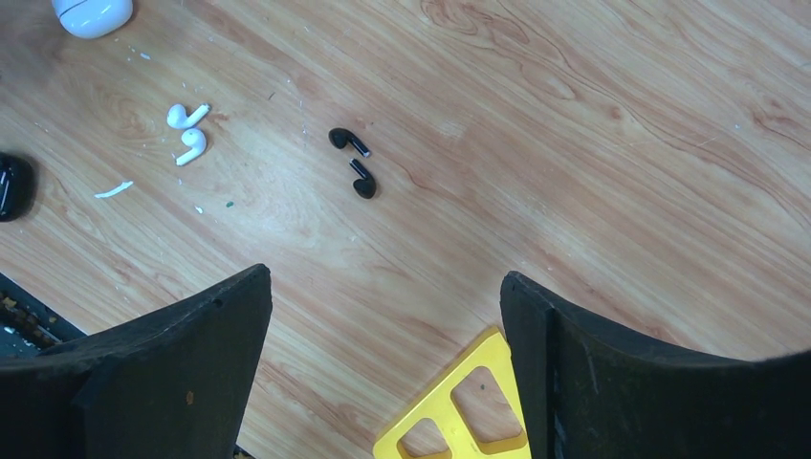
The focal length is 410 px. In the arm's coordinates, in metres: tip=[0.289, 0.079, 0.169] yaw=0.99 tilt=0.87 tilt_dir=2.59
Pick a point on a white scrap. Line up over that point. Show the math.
White scrap: at (125, 185)
Spot straight below the gripper: (404, 250)
Offset right in the picture ≈ -0.219 m
Offset up in the picture ≈ 0.051 m
Picture right, in the arm's axes = (cos(yaw), sin(yaw)) = (cos(0.99), sin(0.99)) = (0.549, 0.836)
Picture up, in the arm's axes = (-sin(yaw), cos(yaw)) = (-0.836, 0.549)
Move = offset right × picture right + offset up × picture up = -0.219 × (0.549, 0.836) + 0.051 × (-0.836, 0.549) = (-0.163, -0.155) m
Goal = tip + move = (0.289, 0.079) + (-0.163, -0.155) = (0.126, -0.076) m
Distance to move = √((-0.163)² + (-0.155)²) = 0.225 m
Lined up to begin with (within 0.02 m)? 0.225 ≥ 0.02, so no
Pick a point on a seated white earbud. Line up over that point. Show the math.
Seated white earbud: at (192, 138)
Spot straight below the gripper: (404, 250)
Offset right in the picture ≈ -0.159 m
Offset up in the picture ≈ 0.085 m
Picture right, in the arm's axes = (cos(yaw), sin(yaw)) = (cos(0.99), sin(0.99)) = (0.549, 0.836)
Picture up, in the arm's axes = (-sin(yaw), cos(yaw)) = (-0.836, 0.549)
Move = offset right × picture right + offset up × picture up = -0.159 × (0.549, 0.836) + 0.085 × (-0.836, 0.549) = (-0.158, -0.086) m
Goal = tip + move = (0.289, 0.079) + (-0.158, -0.086) = (0.131, -0.007) m
Distance to move = √((-0.158)² + (-0.086)²) = 0.180 m
Lined up to begin with (within 0.02 m)? 0.180 ≥ 0.02, so no
